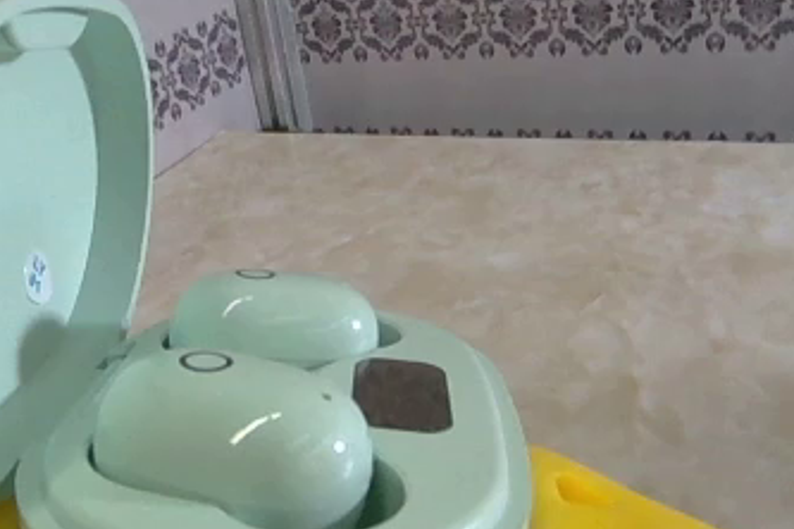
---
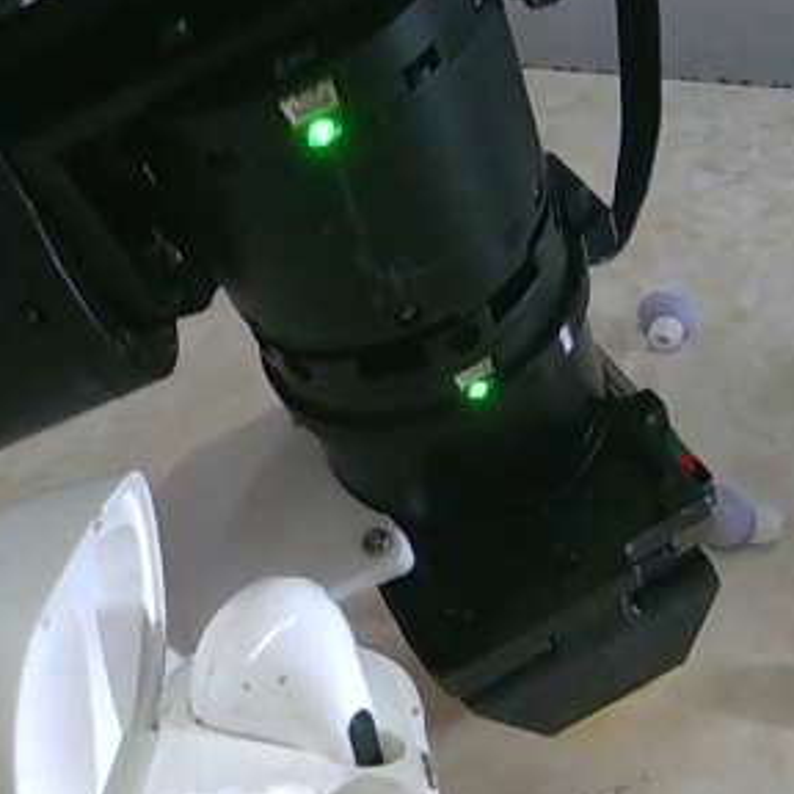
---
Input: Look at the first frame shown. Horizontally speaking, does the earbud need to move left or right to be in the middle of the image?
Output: Right.
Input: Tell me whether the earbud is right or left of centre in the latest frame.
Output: Left.
